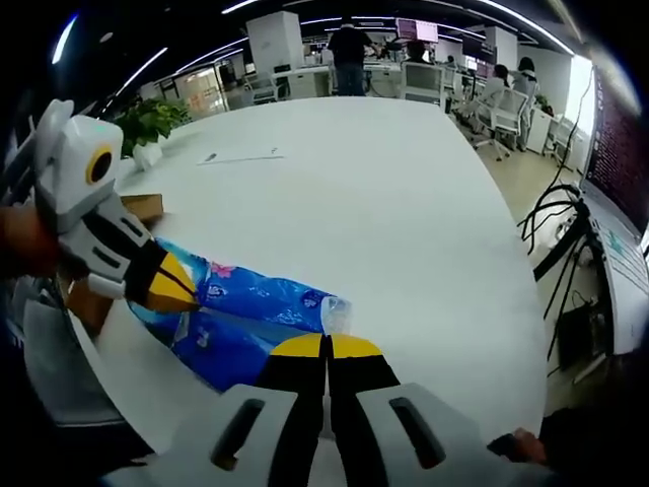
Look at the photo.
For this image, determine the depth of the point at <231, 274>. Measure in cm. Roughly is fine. 16
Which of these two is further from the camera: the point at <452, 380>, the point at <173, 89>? point at <173, 89>
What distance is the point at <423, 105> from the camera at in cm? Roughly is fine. 68
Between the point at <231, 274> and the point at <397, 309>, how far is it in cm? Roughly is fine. 16
